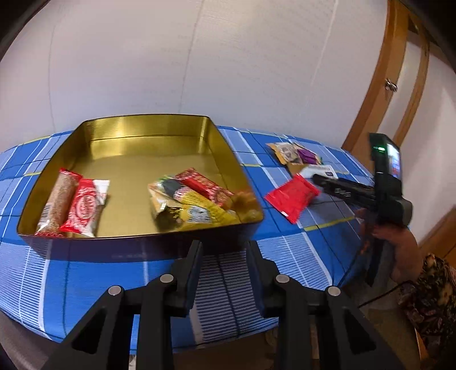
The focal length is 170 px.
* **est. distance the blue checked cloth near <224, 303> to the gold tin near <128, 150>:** 11.4 inches.
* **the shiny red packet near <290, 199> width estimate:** 2.1 inches.
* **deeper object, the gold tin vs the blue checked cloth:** The gold tin.
